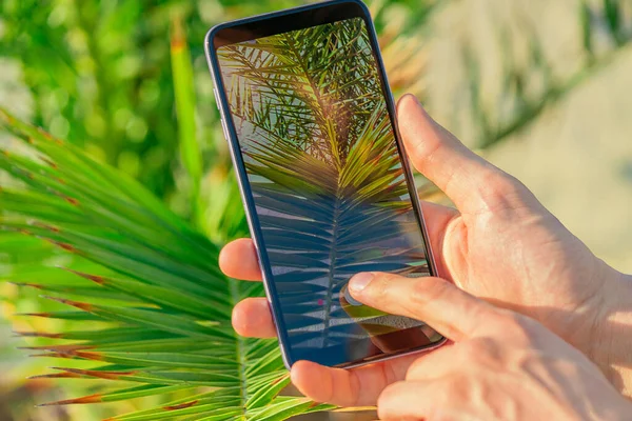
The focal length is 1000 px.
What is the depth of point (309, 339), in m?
0.387
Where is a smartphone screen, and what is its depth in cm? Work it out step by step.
Position in the image: (323, 187)
Edge pixels: (295, 29), (361, 358)
Apparent size = √((361 - 295)² + (358 - 29)²) = 336 px
Actual size ≈ 13.7 cm
Depth = focal length × actual size / apparent size = 1000 × 13.7 / 336 = 40.8 cm
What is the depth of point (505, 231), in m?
0.397
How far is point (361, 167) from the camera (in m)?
0.410
